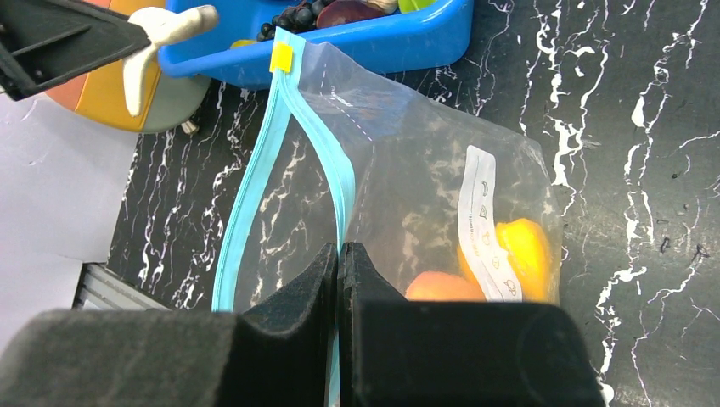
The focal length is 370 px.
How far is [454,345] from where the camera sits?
3.2cm

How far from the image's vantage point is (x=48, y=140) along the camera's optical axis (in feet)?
2.00

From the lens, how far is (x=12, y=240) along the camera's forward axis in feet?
1.97

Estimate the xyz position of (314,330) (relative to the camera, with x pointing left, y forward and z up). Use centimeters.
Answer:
(1.0, 7.9, -2.7)

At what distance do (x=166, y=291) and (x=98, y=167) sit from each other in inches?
11.45

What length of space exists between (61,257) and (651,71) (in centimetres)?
89.5

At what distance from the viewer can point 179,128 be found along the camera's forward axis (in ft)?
2.05

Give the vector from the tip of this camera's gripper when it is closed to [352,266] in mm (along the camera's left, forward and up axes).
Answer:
(-6, -33, -2)

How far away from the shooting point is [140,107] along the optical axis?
278 mm

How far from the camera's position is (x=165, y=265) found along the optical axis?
59.2 centimetres

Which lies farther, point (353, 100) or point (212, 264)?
point (212, 264)

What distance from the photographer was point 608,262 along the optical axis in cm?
30.9

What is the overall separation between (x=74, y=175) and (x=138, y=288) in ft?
0.79

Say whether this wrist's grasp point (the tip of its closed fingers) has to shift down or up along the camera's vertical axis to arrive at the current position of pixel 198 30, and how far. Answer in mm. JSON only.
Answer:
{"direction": "up", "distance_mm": 142}

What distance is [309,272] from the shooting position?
11.1 cm

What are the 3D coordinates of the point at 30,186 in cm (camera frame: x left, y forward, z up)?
(54.6, 60.4, 3.4)

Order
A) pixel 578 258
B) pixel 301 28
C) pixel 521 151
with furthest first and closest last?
1. pixel 301 28
2. pixel 521 151
3. pixel 578 258

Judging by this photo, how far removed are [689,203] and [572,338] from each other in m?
0.35

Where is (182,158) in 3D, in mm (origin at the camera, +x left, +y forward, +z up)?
(296, 609, 80)

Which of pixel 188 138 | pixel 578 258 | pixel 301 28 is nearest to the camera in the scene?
pixel 578 258

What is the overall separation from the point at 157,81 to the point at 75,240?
383mm

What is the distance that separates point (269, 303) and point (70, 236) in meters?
0.77

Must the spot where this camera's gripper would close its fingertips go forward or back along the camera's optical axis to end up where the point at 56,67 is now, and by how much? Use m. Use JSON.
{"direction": "forward", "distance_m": 0.096}

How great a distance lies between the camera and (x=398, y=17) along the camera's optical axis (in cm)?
29.6

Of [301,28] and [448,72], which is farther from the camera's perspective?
[301,28]

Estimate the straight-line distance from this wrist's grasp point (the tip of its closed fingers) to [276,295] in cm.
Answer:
5.9

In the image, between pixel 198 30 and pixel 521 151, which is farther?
pixel 521 151
